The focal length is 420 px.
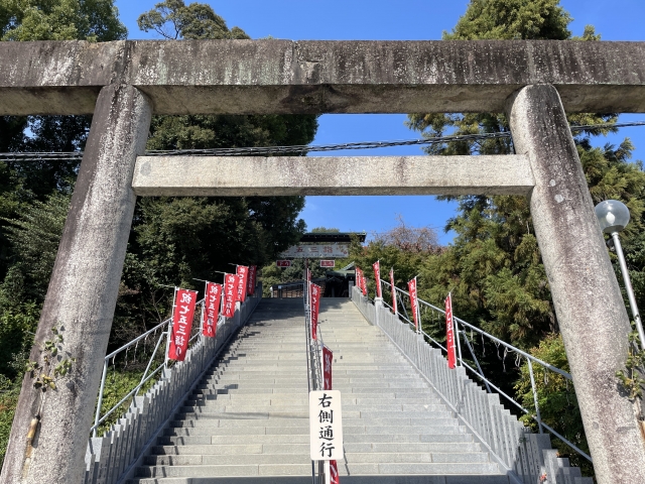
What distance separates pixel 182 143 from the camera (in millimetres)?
13516

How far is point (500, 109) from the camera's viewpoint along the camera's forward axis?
4000 mm

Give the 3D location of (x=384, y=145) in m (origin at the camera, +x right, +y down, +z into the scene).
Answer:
(0.78, -1.21, 5.24)

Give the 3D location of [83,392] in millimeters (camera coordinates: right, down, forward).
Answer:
(-1625, 1023, 2840)

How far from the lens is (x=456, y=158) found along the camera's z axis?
347 cm

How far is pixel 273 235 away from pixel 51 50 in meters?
14.6

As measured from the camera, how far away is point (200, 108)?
3934mm

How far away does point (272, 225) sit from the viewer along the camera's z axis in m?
17.9

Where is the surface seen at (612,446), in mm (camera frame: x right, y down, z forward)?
(1835, 1292, 2648)

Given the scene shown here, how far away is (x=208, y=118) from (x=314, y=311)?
8.10 m

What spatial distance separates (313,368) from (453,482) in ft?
7.14

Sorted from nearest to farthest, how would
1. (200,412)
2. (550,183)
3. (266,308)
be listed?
1. (550,183)
2. (200,412)
3. (266,308)

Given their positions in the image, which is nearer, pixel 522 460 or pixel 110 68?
pixel 110 68

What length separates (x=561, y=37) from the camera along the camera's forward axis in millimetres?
11664

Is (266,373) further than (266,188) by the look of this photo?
Yes

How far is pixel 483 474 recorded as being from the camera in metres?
4.76

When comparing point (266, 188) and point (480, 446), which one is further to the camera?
point (480, 446)

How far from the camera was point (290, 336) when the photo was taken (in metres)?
11.6

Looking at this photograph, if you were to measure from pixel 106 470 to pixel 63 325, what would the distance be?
2.24 m

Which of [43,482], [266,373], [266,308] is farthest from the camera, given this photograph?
[266,308]

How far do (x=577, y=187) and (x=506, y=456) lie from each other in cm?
313

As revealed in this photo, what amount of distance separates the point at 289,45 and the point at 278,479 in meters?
4.50

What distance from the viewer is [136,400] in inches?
205
